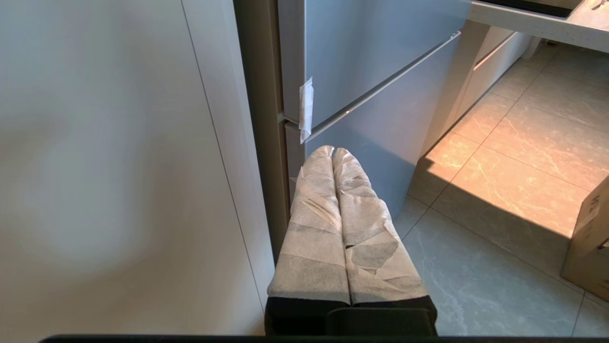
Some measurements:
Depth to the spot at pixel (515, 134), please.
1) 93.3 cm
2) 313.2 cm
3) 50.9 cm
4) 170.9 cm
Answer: 4)
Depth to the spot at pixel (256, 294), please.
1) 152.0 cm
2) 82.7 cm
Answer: 2)
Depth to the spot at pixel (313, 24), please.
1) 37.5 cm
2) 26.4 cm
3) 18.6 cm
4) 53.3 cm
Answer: 1)
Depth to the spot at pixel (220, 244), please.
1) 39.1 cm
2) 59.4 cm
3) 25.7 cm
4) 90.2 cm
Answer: 2)
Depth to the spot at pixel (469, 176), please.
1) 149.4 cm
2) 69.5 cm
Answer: 1)
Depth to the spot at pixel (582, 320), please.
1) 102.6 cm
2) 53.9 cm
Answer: 1)
